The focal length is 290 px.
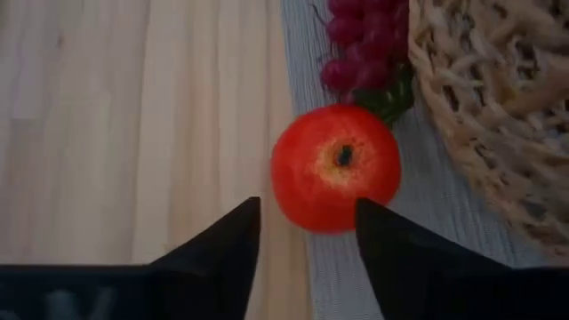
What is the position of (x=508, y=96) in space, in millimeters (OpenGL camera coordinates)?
(82, 24, -106)

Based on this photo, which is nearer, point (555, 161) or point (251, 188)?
point (555, 161)

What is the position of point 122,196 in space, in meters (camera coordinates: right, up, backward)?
(-0.114, -0.023, -0.198)

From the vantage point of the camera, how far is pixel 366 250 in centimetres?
9.7

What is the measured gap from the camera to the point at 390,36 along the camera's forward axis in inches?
6.73

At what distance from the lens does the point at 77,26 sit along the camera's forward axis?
22.5 cm

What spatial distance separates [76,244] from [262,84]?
0.555ft

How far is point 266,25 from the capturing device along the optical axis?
226 mm

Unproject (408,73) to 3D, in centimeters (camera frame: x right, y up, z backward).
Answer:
(7.5, 5.5, -17.5)

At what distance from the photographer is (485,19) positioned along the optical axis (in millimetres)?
101

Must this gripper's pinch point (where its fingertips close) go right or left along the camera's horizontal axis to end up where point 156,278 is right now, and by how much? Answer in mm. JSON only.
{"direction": "left", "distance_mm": 26}

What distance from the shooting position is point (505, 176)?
5.02 inches

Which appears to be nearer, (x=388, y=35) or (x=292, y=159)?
(x=292, y=159)

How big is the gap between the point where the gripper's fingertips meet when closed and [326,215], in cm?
3.0

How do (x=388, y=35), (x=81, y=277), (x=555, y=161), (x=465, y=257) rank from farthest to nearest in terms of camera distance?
(x=388, y=35) > (x=555, y=161) > (x=465, y=257) > (x=81, y=277)

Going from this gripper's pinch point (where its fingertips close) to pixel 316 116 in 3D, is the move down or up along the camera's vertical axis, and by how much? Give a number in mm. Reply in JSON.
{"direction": "up", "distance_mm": 43}

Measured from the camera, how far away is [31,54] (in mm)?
219

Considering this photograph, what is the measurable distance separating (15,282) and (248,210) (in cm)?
6.1

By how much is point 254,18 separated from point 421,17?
137 millimetres

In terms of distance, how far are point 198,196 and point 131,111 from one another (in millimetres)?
82

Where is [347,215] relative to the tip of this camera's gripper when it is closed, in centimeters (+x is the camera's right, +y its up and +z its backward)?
(1.9, -0.6, -2.7)

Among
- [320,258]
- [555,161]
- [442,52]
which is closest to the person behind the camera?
[555,161]

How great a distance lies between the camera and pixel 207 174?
202 millimetres

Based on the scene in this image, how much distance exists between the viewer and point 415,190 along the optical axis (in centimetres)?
20.0

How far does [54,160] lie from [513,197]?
0.918 ft

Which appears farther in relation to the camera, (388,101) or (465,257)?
(388,101)

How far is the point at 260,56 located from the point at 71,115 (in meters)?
0.147
